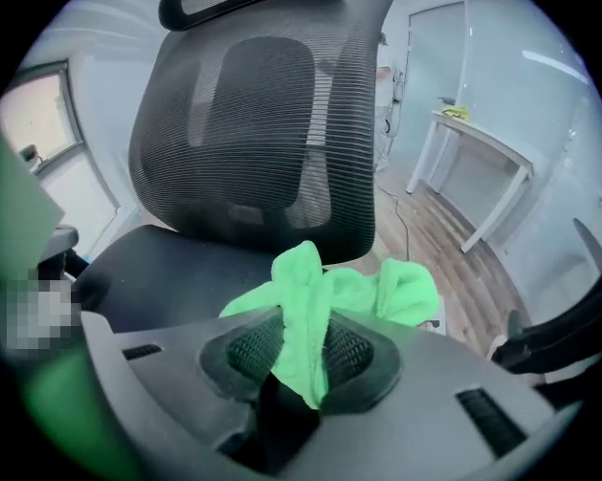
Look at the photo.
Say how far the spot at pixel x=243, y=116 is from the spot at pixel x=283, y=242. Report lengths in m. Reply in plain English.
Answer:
Between the spot at pixel x=243, y=116 and the spot at pixel x=283, y=242, the distance is 0.169 m.
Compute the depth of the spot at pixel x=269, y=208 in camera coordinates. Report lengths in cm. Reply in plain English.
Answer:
The z-distance from the camera to the spot at pixel x=269, y=208 is 17.5 cm.
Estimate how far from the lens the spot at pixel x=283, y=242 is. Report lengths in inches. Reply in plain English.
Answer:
The depth of the spot at pixel x=283, y=242 is 8.1 in.
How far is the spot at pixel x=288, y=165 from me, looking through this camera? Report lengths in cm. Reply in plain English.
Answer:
The z-distance from the camera to the spot at pixel x=288, y=165 is 13.7 cm.
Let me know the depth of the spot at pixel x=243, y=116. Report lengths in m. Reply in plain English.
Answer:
From the lens, the spot at pixel x=243, y=116 is about 0.123 m away.
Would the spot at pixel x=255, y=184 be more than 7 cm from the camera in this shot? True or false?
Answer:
True.
